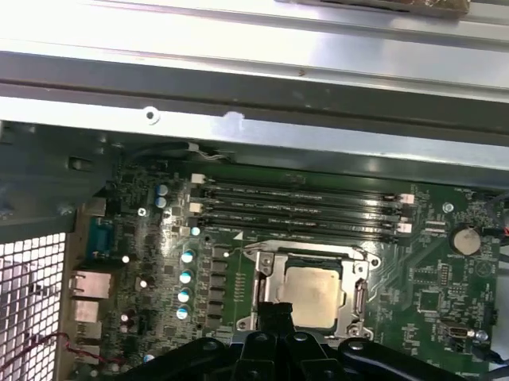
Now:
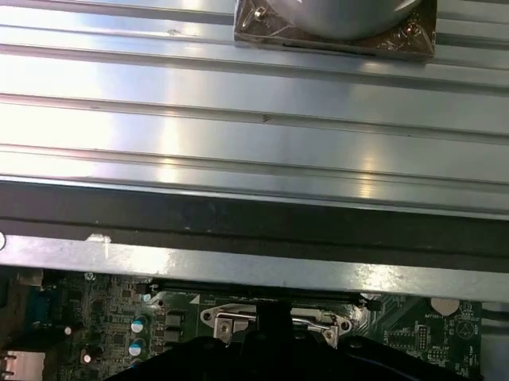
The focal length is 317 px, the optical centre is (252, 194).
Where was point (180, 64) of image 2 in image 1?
[221, 18]
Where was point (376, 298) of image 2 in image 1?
[406, 235]
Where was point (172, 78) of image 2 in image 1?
[214, 32]
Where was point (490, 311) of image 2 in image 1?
[506, 255]
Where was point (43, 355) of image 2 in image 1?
[108, 276]
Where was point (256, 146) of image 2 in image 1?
hidden
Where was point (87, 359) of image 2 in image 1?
[144, 285]
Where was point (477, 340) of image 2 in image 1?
[494, 278]
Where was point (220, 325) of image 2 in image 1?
[262, 258]
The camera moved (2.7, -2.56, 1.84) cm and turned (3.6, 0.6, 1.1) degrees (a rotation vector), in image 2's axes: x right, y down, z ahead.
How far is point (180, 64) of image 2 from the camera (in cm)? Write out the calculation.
Same point in image 1: (221, 18)
Lens distortion: small
Corrected for the turn = (221, 18) rotated by (-3.6, -0.6, -1.1) degrees = (216, 44)
Shift in x = 216 − 180 = 36 px
Pixels from centre = 216 − 252 = -36 px
Depth = (focal length × move right − pixels from centre × move ahead) ÷ shift = (317 × 2.7 − (-36) × 1.84) ÷ 36 = (855.9 − (-66.24)) ÷ 36 = 922.14 ÷ 36 = 25.6 cm
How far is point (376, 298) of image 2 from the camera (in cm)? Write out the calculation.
Same point in image 1: (406, 235)
Lens distortion: small
Corrected for the turn = (406, 235) rotated by (-3.6, -0.6, -1.1) degrees = (404, 252)
Shift in y = 252 − 298 = -46 px
Pixels from centre = 252 − 194 = 58 px
Depth = (focal length × move down − pixels from centre × move ahead) ÷ shift = (317 × (-2.56) − 58 × 1.84) ÷ (-46) = (-811.52 − 106.72) ÷ (-46) = -918.24 ÷ (-46) = 20.0 cm
